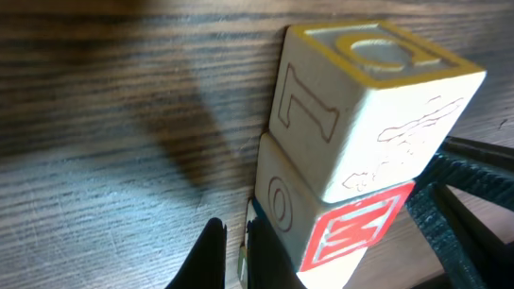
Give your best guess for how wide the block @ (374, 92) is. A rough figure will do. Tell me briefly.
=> Approximately 0.04 meters.
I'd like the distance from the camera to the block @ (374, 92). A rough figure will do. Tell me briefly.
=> Its depth is about 0.05 meters.
